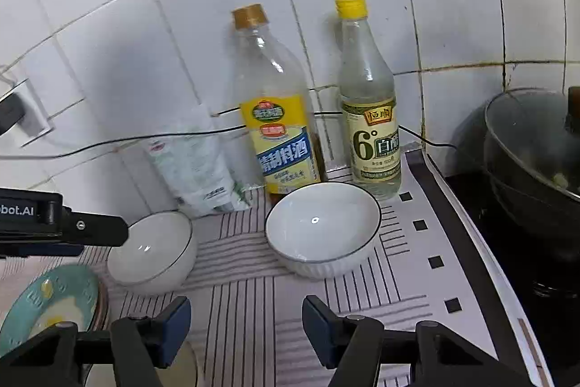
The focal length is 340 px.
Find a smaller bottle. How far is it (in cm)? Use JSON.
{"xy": [367, 93], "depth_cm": 32.3}
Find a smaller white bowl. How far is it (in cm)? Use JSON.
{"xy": [158, 256], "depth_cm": 43.6}
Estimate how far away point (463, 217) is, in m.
0.35
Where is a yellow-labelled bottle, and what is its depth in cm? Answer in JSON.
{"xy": [272, 93], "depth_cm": 34.1}
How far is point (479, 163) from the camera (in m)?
0.46
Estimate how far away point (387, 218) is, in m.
0.39
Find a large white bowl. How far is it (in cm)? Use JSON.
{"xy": [322, 227], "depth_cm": 37.8}
